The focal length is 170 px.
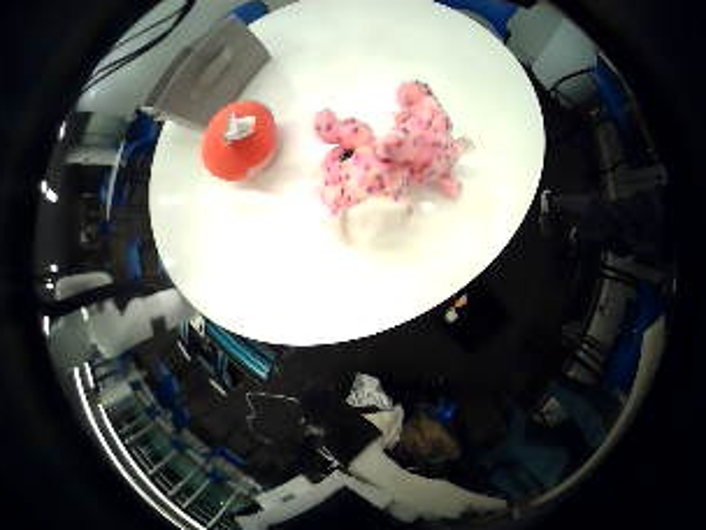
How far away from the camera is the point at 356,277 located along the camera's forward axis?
0.225 metres

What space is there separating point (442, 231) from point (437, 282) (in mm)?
63

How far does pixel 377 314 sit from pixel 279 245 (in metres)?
0.171

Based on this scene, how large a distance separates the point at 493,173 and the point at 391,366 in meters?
1.115

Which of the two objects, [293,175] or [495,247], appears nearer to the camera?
[495,247]

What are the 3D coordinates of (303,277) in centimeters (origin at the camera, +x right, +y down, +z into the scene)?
(-7.1, 1.9, 24.3)

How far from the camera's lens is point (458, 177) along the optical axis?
0.178m

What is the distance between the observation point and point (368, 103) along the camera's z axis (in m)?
0.183

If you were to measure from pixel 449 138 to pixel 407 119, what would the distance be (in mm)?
53

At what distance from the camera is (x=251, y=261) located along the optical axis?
0.853 ft

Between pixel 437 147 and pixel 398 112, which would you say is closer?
pixel 437 147

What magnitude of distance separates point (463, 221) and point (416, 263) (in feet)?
0.256

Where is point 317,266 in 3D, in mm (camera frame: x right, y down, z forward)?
(-49, 2, 235)

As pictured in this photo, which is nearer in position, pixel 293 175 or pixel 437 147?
pixel 437 147

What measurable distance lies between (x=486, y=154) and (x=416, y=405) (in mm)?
1106

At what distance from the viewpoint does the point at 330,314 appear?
240 millimetres

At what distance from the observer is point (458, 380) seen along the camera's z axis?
0.930 metres

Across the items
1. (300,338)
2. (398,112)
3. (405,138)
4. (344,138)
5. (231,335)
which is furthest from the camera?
(231,335)

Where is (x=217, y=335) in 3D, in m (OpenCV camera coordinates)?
(-0.383, 0.206, 0.394)

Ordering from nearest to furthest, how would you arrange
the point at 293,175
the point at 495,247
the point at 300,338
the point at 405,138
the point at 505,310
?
1. the point at 405,138
2. the point at 495,247
3. the point at 293,175
4. the point at 300,338
5. the point at 505,310

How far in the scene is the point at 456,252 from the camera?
0.193 metres

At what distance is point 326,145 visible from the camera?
0.681ft

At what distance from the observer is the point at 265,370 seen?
37.2cm
